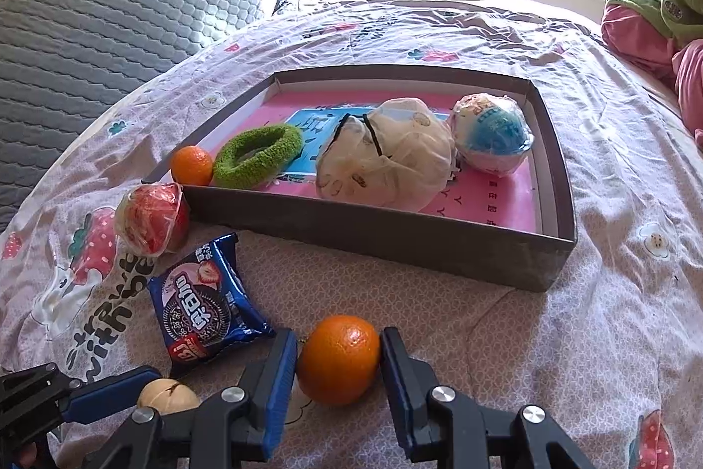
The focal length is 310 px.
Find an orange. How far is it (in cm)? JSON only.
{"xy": [339, 360], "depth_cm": 10.4}
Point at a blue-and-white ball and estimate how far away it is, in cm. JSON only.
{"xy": [492, 131], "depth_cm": 14.8}
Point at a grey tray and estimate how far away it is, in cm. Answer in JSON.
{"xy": [383, 228], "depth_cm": 14.6}
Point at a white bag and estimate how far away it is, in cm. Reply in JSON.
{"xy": [388, 156], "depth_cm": 15.2}
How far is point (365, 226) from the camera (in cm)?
15.0
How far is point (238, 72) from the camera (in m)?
0.421
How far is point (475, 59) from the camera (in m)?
0.343
